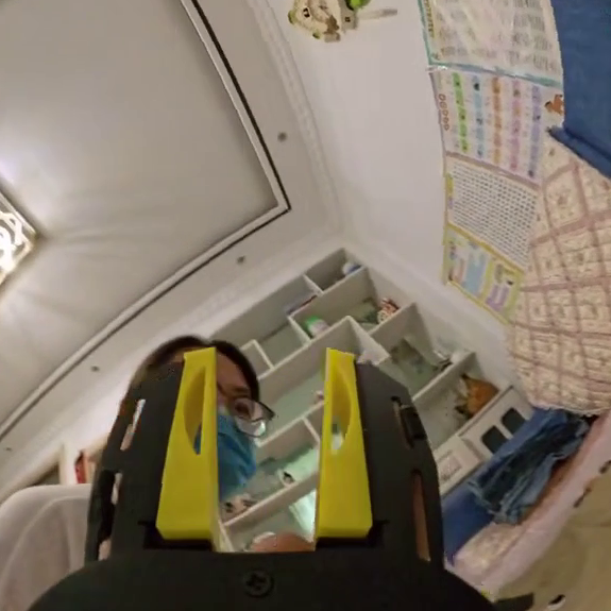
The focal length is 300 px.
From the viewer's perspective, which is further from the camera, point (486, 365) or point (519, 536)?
point (486, 365)

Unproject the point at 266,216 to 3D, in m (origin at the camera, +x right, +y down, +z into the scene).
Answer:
(-0.404, -0.954, 3.123)

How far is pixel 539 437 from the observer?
88.8cm

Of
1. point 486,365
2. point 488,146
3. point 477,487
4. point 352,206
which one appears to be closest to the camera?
point 477,487

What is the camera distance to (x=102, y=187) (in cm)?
217.3

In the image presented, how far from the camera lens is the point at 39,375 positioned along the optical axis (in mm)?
2469

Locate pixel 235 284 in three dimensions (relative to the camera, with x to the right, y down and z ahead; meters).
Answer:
(-0.783, -0.251, 3.315)

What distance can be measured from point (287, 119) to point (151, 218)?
1.615 meters

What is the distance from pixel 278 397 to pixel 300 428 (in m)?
0.598

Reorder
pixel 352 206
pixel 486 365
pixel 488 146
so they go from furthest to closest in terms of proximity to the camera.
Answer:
1. pixel 352 206
2. pixel 486 365
3. pixel 488 146

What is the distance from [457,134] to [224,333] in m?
2.621

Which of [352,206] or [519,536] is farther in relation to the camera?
[352,206]

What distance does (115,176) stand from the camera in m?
2.194

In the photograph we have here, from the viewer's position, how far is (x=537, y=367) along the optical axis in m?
1.168

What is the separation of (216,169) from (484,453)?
10.376 ft

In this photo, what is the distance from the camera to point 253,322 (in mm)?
3168

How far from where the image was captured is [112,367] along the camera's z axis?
2.928 metres

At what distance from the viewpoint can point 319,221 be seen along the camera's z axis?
3.447 metres

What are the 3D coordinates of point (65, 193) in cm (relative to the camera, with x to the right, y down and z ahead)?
(-201.9, -106.0, 200.7)

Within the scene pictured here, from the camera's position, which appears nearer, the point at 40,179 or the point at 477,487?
the point at 477,487

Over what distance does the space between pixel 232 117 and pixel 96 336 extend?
259.0 cm

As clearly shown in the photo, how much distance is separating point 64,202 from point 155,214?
0.858 m

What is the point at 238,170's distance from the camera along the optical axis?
108.65 inches
